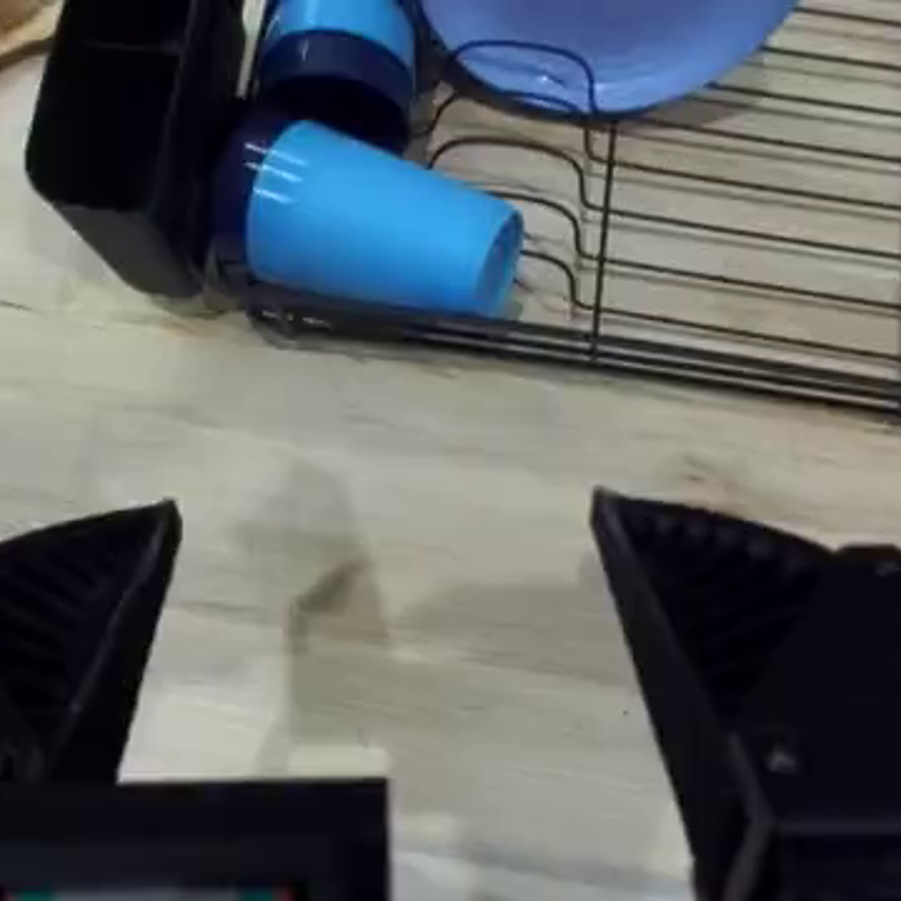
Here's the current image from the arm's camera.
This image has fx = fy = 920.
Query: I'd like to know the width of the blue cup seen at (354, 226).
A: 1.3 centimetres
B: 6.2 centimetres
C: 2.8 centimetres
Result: B
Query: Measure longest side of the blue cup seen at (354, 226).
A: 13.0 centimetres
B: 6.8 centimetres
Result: A
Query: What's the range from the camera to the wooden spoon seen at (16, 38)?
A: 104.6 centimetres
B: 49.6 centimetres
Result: B
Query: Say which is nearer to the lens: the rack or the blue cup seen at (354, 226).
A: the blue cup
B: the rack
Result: A
